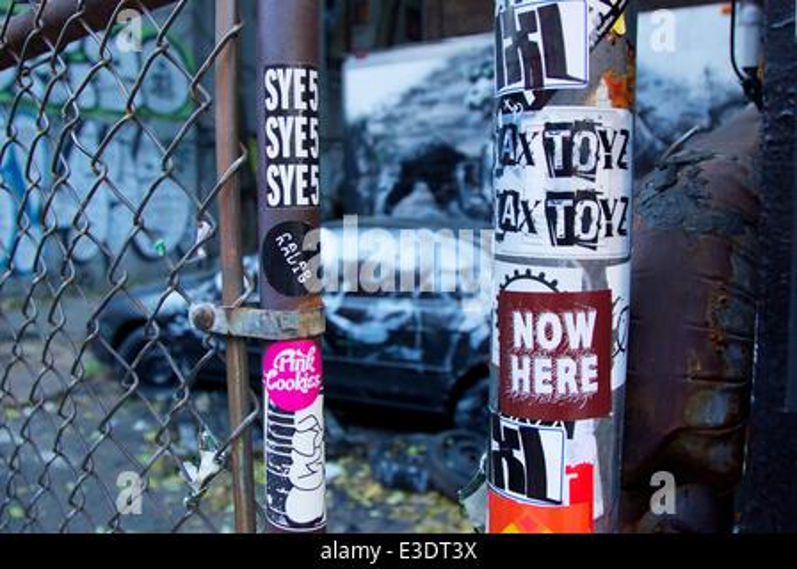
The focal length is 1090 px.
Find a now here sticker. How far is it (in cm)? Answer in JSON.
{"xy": [555, 356], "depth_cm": 88.0}
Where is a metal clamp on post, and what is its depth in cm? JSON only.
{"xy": [257, 322], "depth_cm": 93.5}
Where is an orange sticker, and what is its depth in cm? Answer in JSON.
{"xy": [547, 514], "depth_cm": 89.6}
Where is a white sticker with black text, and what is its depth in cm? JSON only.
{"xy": [564, 184], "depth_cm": 86.5}
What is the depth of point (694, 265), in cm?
108.3
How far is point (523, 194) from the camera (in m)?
0.874
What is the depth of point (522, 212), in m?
0.877
